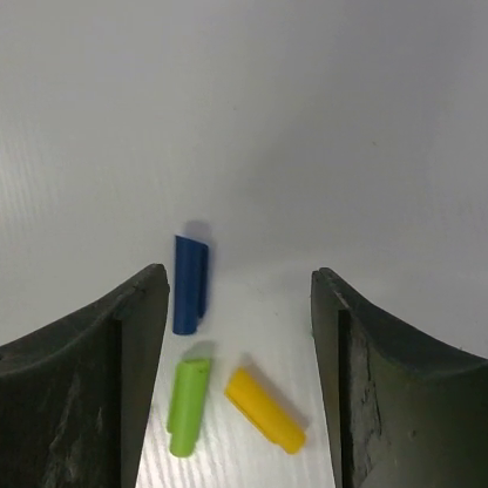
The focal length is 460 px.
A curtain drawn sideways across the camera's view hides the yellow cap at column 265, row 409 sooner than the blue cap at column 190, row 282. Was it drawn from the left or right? right
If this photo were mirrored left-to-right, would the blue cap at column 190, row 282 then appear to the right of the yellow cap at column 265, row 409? yes
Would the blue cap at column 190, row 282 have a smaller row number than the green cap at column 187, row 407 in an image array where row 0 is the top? yes
